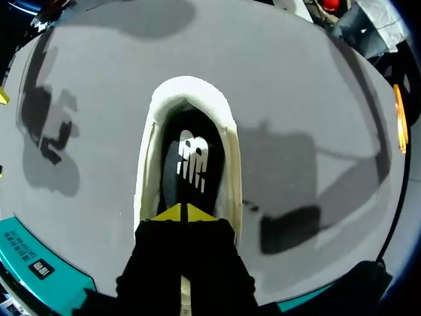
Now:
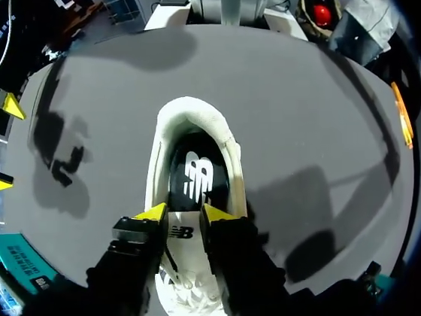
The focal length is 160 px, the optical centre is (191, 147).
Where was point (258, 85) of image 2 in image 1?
[258, 63]
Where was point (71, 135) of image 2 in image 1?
[58, 109]
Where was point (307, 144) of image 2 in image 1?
[302, 129]
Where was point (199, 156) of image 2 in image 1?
[194, 135]
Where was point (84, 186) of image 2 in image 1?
[74, 163]
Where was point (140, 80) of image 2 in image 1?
[132, 49]
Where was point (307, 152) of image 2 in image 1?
[302, 137]
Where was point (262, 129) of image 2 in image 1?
[259, 109]
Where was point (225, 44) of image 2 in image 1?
[226, 16]
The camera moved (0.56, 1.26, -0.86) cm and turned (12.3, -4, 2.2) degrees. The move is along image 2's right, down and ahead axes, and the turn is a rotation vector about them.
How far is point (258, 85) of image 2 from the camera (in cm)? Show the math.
In image 1: (258, 63)
Lens distortion: too large to triangulate
Depth by eye ≈ 22.2 cm
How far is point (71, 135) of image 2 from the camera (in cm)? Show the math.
In image 1: (58, 109)
Lens distortion: too large to triangulate
Depth by eye ≈ 25.0 cm
